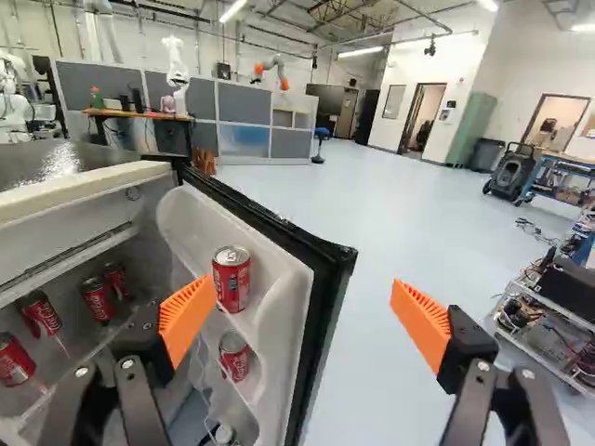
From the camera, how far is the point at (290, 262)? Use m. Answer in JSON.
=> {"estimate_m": 0.26}
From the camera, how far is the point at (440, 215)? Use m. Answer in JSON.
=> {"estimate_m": 2.91}
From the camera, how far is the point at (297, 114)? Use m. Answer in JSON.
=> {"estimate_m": 3.93}
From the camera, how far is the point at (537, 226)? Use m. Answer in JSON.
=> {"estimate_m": 3.02}
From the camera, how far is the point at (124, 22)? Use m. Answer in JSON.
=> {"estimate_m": 5.61}
